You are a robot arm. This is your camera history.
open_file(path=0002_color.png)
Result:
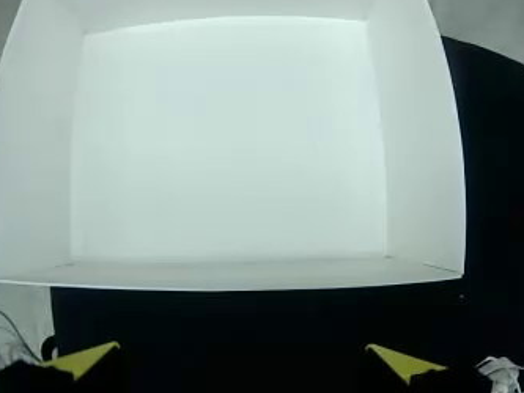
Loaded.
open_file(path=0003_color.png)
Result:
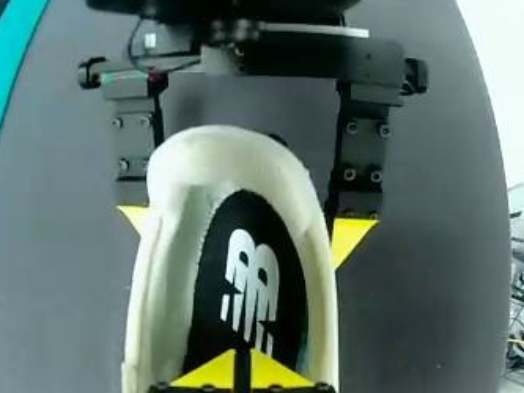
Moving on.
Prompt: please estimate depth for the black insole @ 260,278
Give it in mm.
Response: 146

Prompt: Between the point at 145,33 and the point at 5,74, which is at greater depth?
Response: point at 5,74

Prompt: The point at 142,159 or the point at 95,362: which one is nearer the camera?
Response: point at 142,159

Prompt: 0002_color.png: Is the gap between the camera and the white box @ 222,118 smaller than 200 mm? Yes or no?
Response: no

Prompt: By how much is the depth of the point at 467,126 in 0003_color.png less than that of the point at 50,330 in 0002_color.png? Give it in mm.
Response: 834

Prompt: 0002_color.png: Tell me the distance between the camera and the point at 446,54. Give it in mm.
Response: 389

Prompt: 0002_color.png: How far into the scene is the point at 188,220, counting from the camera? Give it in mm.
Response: 344

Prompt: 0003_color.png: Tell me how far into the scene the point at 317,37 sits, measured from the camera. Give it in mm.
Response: 109

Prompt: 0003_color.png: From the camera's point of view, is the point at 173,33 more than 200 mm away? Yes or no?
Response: no

